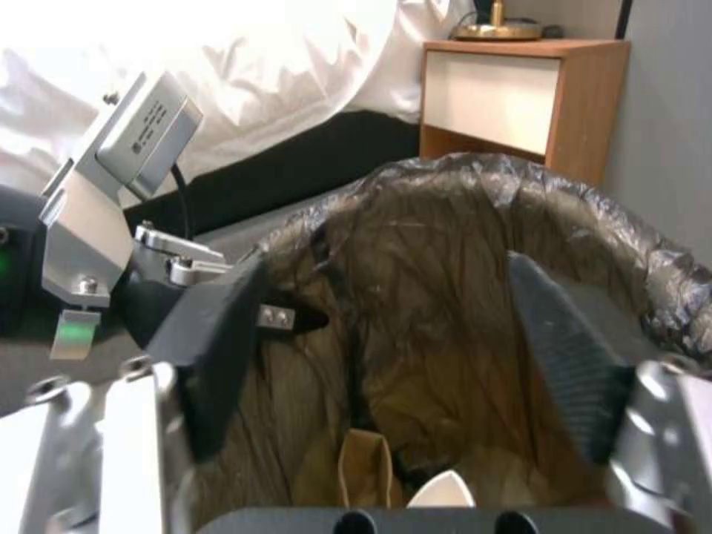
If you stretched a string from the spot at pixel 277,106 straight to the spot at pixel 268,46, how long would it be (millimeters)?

87 millimeters

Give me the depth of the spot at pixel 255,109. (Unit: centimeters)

72.2 centimeters

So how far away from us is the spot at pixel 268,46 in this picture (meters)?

0.702 meters

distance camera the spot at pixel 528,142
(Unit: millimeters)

836 millimeters

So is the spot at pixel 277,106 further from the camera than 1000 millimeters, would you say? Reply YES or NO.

NO

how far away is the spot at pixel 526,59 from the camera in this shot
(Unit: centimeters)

78.5 centimeters

